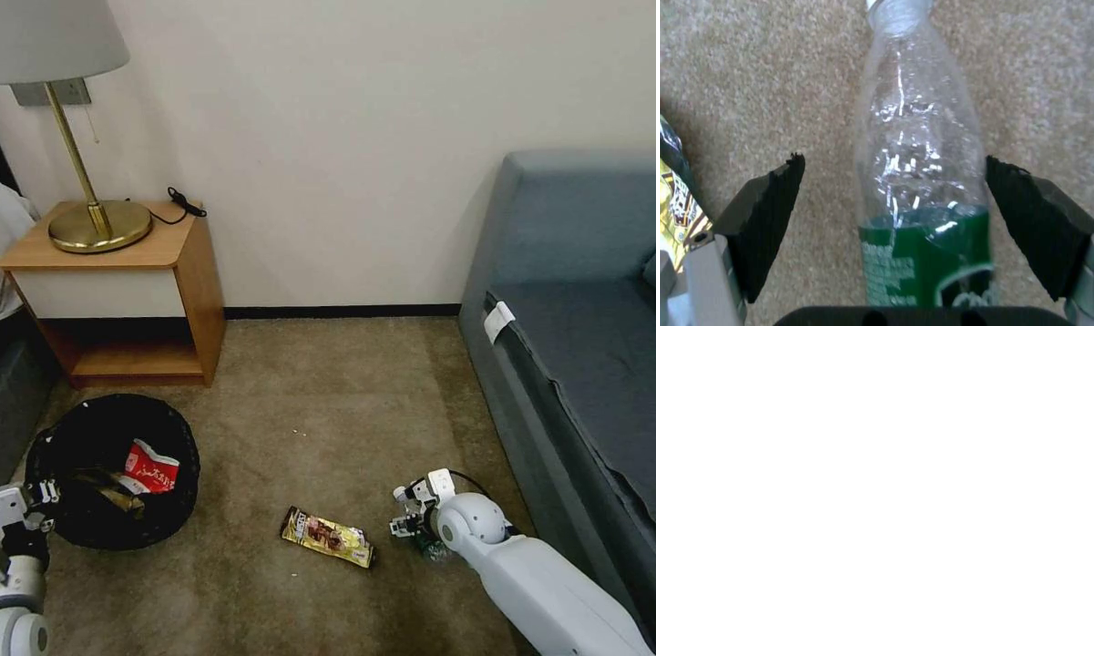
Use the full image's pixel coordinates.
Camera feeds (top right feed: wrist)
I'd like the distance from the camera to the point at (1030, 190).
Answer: Approximately 89 mm.
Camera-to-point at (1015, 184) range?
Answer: Roughly 97 mm.
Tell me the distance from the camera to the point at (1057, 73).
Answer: The depth is 134 mm.
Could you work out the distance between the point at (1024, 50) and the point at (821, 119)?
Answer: I'd say 128 mm.
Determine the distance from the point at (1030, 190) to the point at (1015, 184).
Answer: Straight line: 9 mm.
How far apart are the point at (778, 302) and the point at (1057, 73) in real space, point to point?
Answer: Just about 199 mm.
